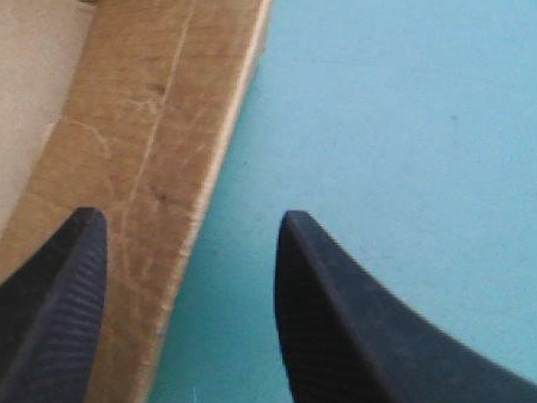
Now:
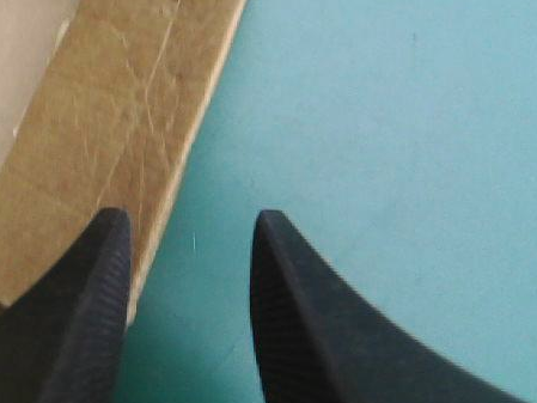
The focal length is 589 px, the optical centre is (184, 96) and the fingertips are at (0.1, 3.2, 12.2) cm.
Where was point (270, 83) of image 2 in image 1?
[283, 181]
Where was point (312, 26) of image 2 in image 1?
[331, 109]
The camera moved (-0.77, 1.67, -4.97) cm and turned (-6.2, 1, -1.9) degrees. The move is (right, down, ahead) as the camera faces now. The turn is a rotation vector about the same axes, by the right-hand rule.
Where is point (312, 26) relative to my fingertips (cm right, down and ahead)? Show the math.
Same point in image 1: (331, 109)
Lens distortion: small
With the camera's turn undone = (331, 109) rotated by (6.2, -1, 1.9) degrees = (321, 50)
Shift in y = 50 − 26 = 24 px
Pixels from centre = 50 − 96 = -46 px
Depth = (focal length × move down − pixels from centre × move ahead) / shift = (589 × 1.67 − (-46) × (-4.97)) / 24 = (983.63 − 228.62) / 24 = 755.01 / 24 = 31.5 cm
Right of the camera = (x − centre x) × depth / focal length = (312 − 184) × 31.5 / 589 = 6.8 cm
Down from the camera = (y − centre y) × depth / focal length = (26 − 96) × 31.5 / 589 = -3.7 cm
From the fingertips = (right, down, depth) − fingertips = (6.8, -3.7, 31.5) − (0.1, 3.2, 12.2) = (6.7, -6.9, 19.3) cm
Between the fingers? no
